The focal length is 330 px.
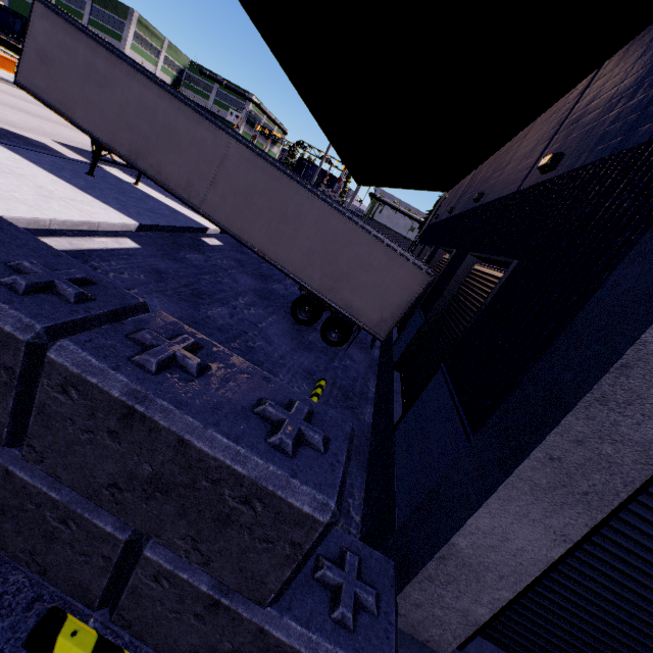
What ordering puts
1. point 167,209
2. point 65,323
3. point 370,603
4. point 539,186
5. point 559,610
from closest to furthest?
point 65,323 < point 370,603 < point 559,610 < point 539,186 < point 167,209

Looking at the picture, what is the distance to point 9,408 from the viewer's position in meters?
2.05

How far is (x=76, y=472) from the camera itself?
208 centimetres

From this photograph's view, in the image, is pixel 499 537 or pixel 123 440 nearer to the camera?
pixel 123 440

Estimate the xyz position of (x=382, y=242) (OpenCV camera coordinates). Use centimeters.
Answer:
(172, -261, 1012)

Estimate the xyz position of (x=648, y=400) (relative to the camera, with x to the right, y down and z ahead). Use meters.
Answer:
(2.06, 0.47, 2.09)

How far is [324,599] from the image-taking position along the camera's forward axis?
7.79 feet

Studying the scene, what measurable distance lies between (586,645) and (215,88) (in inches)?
3582

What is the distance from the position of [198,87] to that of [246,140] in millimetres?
81328

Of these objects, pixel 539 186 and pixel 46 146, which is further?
pixel 46 146

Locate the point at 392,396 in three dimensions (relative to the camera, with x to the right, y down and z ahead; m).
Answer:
(1.50, 1.59, 7.44)

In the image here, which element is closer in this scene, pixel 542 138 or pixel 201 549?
pixel 201 549

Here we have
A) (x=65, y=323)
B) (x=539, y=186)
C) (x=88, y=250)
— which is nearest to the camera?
(x=65, y=323)

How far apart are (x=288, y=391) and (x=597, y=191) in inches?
168

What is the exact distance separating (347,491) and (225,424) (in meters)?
4.79

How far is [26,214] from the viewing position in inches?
268

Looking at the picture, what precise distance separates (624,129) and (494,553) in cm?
506

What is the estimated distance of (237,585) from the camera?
2064mm

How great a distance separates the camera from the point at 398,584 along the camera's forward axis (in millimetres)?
2957

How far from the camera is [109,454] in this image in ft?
6.51

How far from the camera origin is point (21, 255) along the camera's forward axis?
2.45 meters

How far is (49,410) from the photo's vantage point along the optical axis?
6.52ft

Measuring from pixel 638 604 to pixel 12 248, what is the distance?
5968mm
